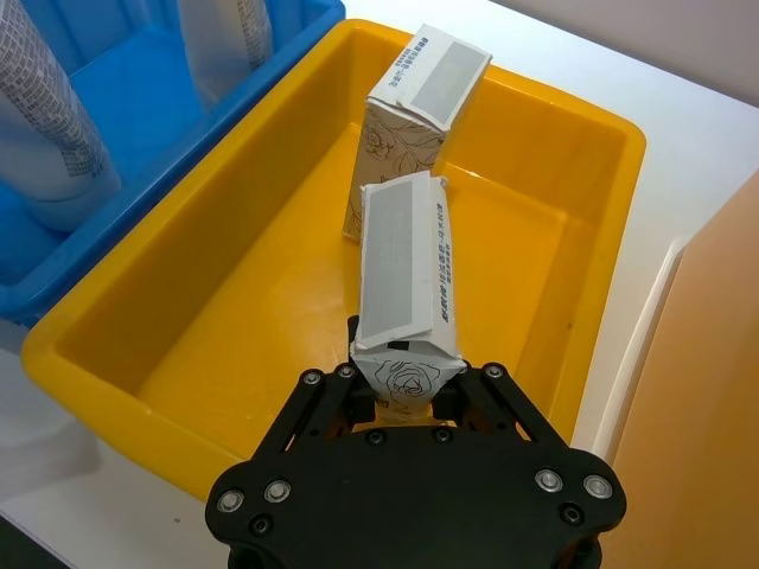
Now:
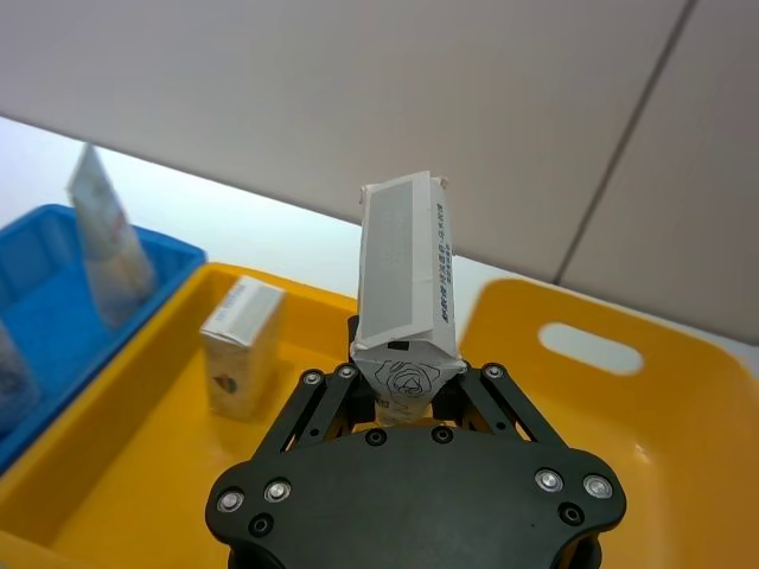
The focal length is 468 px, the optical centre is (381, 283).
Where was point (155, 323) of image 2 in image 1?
[278, 93]
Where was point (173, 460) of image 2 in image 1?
[294, 296]
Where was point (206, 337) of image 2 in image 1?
[376, 110]
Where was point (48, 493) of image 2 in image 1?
[137, 316]
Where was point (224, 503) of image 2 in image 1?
on the gripper
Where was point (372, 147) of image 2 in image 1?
out of view
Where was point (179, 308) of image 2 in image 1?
[310, 79]
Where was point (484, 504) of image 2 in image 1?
on the gripper
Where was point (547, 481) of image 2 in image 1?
on the gripper
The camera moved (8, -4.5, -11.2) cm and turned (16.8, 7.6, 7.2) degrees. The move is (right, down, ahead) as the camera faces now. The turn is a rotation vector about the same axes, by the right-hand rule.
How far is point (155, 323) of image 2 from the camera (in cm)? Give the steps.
Same point in image 1: (278, 93)
Lens distortion: small
Without the rotation = (278, 93) rotated by (-16.8, -7.6, -7.2) degrees = (205, 253)
Shift in y = 253 - 323 = -70 px
Pixels from centre = 253 - 283 = -30 px
Depth = (focal length * move down - pixels from centre * move ahead) / shift = (468 * (-4.5) - (-30) * (-11.2)) / (-70) = (-2106 - 336) / (-70) = -2442 / (-70) = 34.9 cm
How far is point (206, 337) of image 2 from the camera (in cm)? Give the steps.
Same point in image 1: (376, 110)
Lens distortion: small
Without the rotation = (376, 110) rotated by (-16.8, -7.6, -7.2) degrees = (303, 259)
Shift in x = 303 - 206 = 97 px
Pixels from centre = 303 - 381 = -78 px
Depth = (focal length * move right - pixels from centre * move ahead) / shift = (468 * 8 - (-78) * (-11.2)) / 97 = (3744 - 873.6) / 97 = 2870.4 / 97 = 29.6 cm
